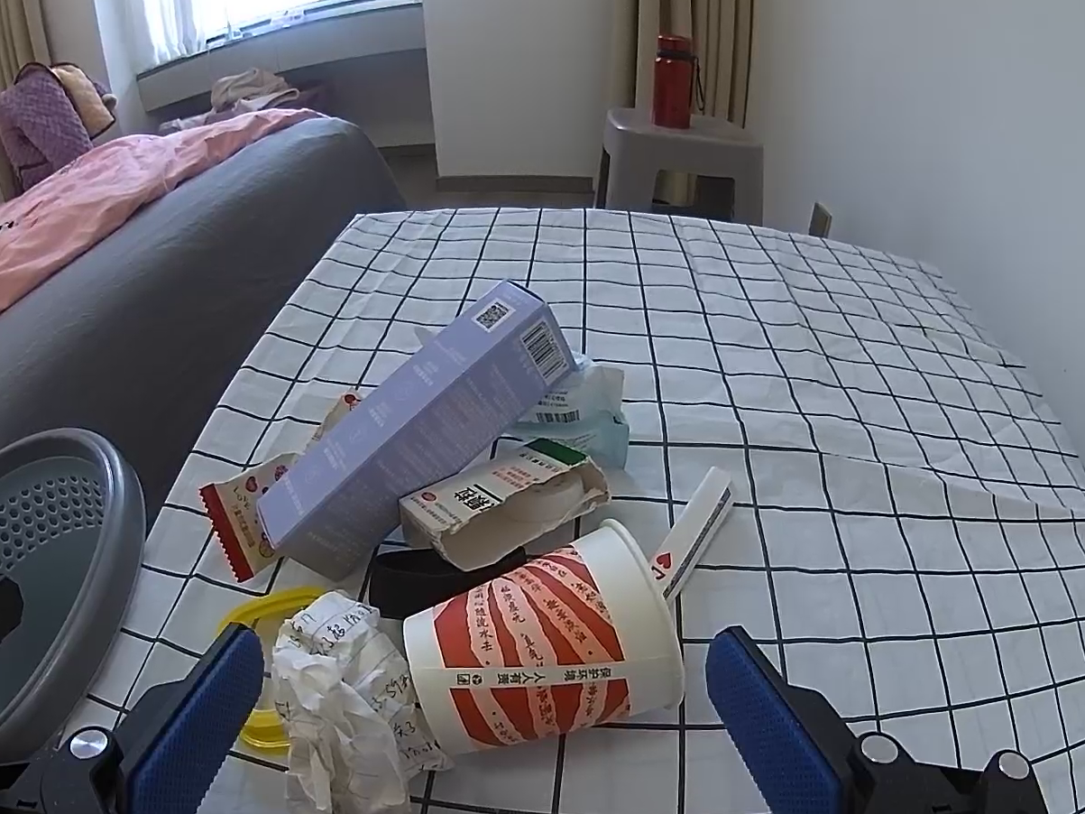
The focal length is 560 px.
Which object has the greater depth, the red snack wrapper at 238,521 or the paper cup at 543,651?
red snack wrapper
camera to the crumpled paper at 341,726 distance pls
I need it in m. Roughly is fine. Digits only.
0.14
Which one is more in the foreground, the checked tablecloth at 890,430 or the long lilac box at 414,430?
long lilac box
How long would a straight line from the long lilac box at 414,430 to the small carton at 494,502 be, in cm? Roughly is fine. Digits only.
4
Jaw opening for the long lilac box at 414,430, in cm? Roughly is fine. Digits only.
5
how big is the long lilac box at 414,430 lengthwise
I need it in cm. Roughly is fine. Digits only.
15
